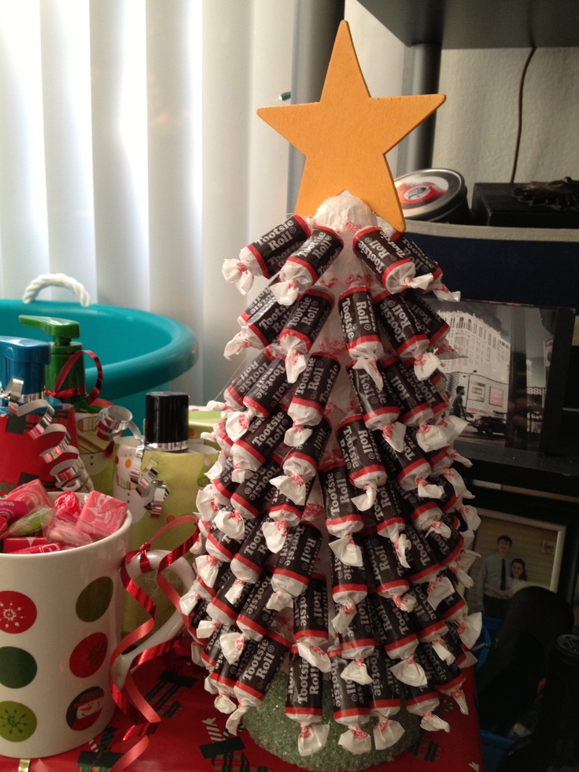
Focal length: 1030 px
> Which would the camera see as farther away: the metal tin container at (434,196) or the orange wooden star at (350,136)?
the metal tin container
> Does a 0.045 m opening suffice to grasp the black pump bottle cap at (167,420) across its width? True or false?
true
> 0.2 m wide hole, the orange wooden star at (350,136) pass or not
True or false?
true
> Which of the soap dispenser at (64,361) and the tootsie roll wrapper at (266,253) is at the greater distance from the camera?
the soap dispenser
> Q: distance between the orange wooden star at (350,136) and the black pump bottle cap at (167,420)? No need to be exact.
around 0.16 m
